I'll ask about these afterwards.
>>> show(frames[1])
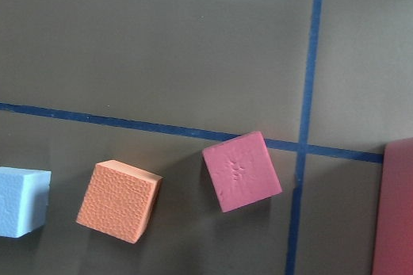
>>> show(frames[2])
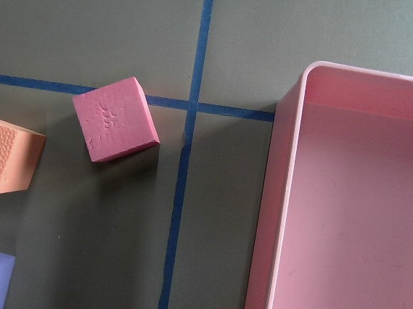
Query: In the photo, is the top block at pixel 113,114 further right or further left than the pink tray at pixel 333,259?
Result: left
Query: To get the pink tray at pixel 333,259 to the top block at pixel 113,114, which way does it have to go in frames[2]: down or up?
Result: up
